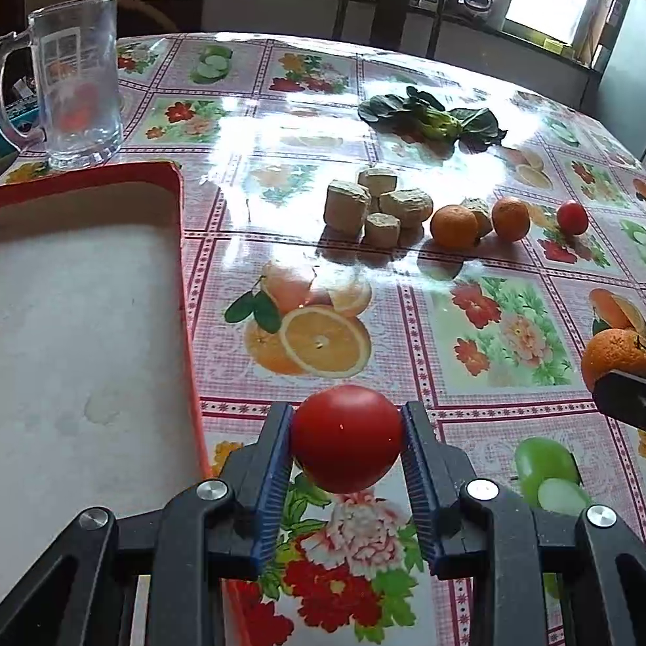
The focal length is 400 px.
Prompt: In the picture, is moving to the red-rimmed white tray @ <28, 386> from the centre a move away from or towards the left edge?
A. away from B. towards
Response: B. towards

Prompt: Where would you grab the red-rimmed white tray @ <28, 386>, its left or right side, to pull it out toward the nearest side edge of the image?
A. left B. right
Response: A. left

